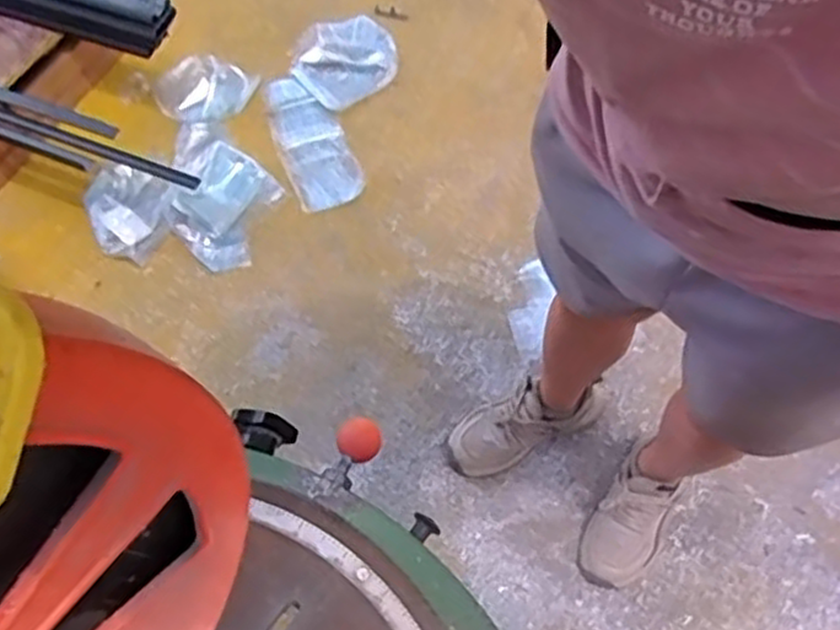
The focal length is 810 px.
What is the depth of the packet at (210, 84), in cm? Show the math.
Edges: (152, 88), (255, 88)
Real size ≈ 21.8 cm
Size in the image = 255 - 152 = 103 px
Depth = focal length * real size / size in the image = 810 * 21.8 / 103 = 171.4 cm
